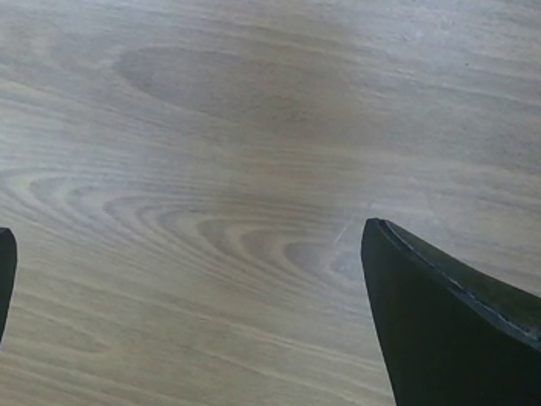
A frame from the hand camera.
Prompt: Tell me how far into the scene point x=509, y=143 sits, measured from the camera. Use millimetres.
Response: 267 millimetres

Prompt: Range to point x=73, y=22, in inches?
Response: 10.5 inches

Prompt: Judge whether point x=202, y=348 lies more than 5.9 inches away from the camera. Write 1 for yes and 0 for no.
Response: 1

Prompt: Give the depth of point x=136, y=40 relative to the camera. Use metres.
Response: 0.267 metres

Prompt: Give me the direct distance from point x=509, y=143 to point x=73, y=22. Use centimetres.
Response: 20.0 centimetres

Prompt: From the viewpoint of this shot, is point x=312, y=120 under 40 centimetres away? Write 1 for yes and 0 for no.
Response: 1

